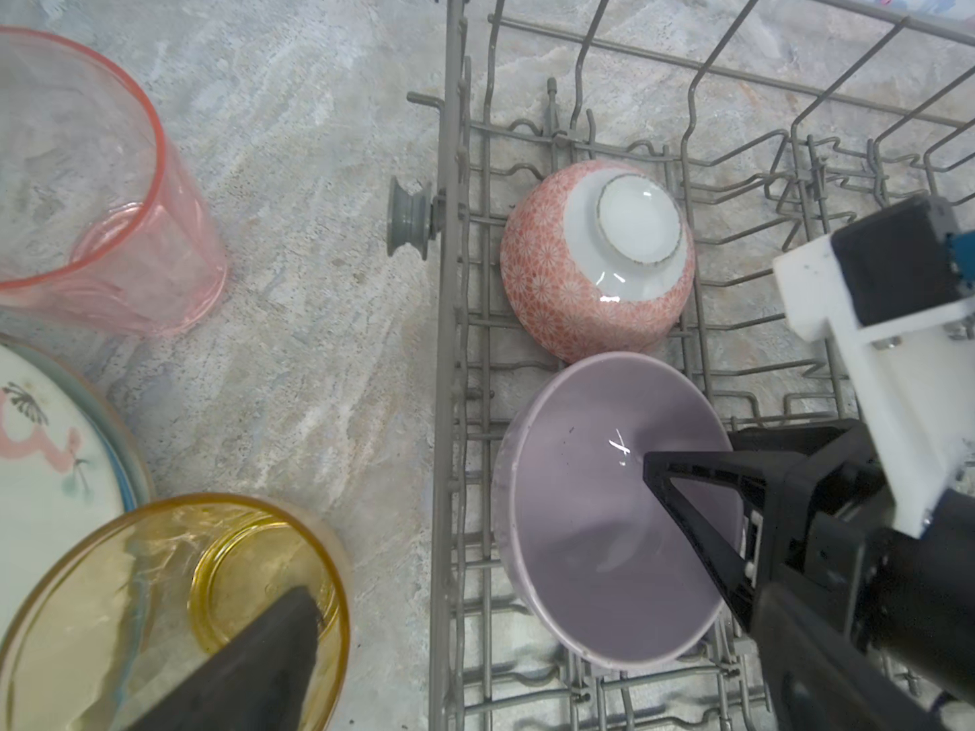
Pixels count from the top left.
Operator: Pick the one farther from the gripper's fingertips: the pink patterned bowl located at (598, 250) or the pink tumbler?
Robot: the pink tumbler
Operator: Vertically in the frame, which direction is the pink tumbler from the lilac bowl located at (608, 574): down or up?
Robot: up
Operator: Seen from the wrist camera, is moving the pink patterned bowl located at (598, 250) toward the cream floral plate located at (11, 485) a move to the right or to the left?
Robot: left
